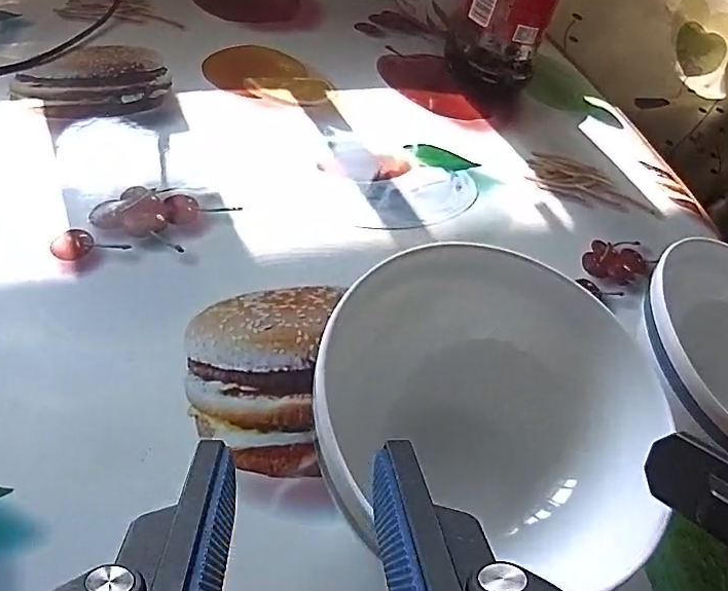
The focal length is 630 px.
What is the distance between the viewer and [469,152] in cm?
36.0

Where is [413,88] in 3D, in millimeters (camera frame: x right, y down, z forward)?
(34, -133, 392)

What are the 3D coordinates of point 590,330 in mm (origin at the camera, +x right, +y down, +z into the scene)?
(74, 11, 196)

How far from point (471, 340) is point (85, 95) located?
25.1 cm

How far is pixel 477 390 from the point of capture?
0.20 m

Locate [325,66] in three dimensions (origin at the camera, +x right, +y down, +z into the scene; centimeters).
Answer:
(-2.3, -14.7, 38.5)

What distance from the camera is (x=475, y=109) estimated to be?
1.301 ft

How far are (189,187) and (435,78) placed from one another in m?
0.20

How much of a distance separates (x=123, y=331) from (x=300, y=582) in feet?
0.37

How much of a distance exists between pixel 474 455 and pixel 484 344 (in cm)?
3.6

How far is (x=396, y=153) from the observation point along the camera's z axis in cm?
33.9

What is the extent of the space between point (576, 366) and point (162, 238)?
0.572 feet

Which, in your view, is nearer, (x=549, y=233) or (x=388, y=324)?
(x=388, y=324)

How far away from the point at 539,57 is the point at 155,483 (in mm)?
440

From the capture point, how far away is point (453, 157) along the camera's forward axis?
13.79 inches

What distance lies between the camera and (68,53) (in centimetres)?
33.3

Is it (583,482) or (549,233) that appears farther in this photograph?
(549,233)

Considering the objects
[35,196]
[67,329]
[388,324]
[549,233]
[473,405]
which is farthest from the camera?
[549,233]

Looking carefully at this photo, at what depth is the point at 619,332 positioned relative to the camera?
193mm

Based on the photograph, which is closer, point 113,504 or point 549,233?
point 113,504

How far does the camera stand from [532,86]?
43.9 cm

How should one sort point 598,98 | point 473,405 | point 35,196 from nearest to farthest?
1. point 473,405
2. point 35,196
3. point 598,98

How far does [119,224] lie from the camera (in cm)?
25.8
